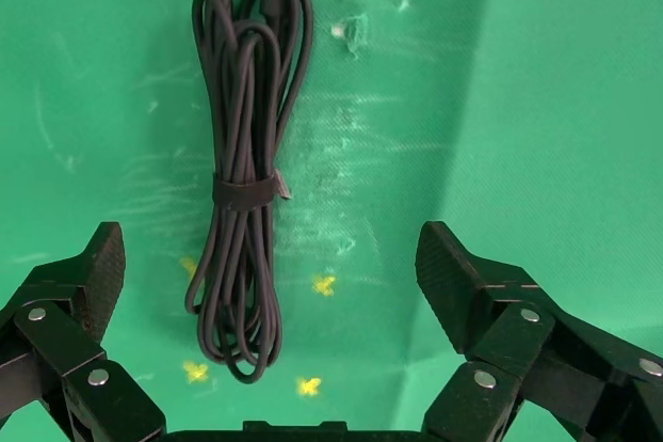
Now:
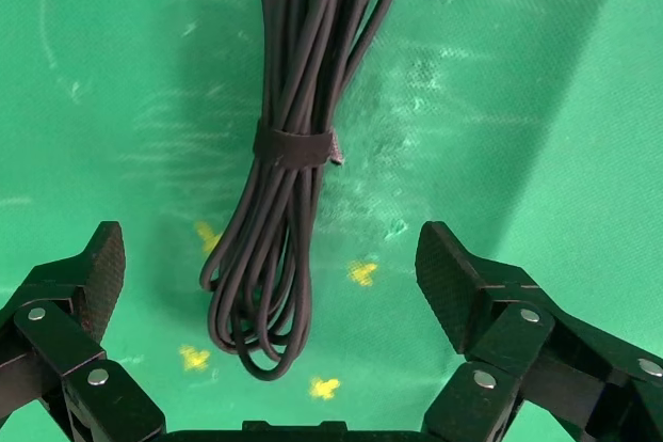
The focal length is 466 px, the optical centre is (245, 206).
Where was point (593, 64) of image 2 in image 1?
[481, 95]
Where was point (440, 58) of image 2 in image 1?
[356, 104]
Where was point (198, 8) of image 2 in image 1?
[158, 88]
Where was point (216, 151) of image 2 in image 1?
[188, 198]
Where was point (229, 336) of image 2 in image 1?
[217, 349]
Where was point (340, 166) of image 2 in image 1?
[289, 199]
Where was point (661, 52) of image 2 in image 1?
[533, 80]
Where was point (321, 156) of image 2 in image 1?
[267, 196]
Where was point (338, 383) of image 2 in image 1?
[319, 381]
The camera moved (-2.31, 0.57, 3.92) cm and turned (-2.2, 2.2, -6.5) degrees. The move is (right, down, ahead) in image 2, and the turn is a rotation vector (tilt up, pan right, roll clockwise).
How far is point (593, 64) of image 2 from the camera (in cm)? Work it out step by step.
Match in image 1: (481, 95)
Lens distortion: small
Without the rotation = (481, 95) rotated by (2.2, -2.2, 6.5) degrees = (473, 105)
Disparity in x = 473 − 593 = -120 px
Pixels from centre = 473 − 245 = 228 px
Depth = (focal length × move right − pixels from centre × move ahead) / disparity = (466 × (-2.31) − 228 × 3.92) / (-120) = (-1076.46 − 893.76) / (-120) = -1970.22 / (-120) = 16.4 cm
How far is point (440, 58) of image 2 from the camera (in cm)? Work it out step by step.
Match in image 1: (356, 104)
Lens distortion: small
Without the rotation = (356, 104) rotated by (2.2, -2.2, 6.5) degrees = (350, 98)
Disparity in x = 350 − 440 = -90 px
Pixels from centre = 350 − 245 = 105 px
Depth = (focal length × move right − pixels from centre × move ahead) / disparity = (466 × (-2.31) − 105 × 3.92) / (-90) = (-1076.46 − 411.6) / (-90) = -1488.06 / (-90) = 16.5 cm
